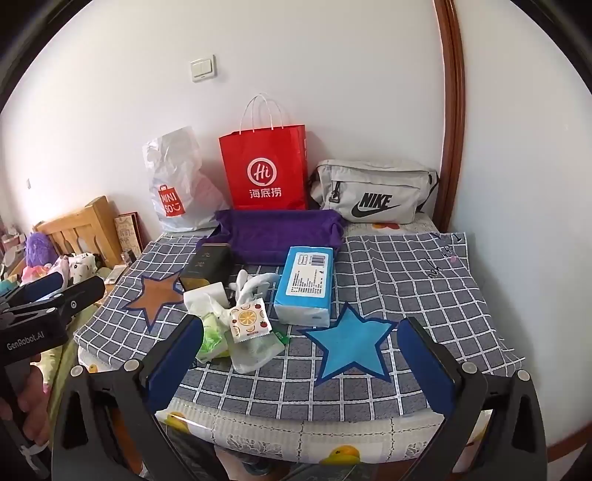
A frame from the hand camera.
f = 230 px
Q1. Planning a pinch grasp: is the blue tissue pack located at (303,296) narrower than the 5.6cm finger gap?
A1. No

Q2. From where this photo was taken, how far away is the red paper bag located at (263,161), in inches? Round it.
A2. Around 23in

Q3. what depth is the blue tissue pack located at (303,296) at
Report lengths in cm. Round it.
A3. Around 36cm

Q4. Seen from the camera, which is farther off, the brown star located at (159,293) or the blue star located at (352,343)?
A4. The brown star

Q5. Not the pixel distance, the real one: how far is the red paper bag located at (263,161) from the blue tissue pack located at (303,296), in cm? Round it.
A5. Around 41cm

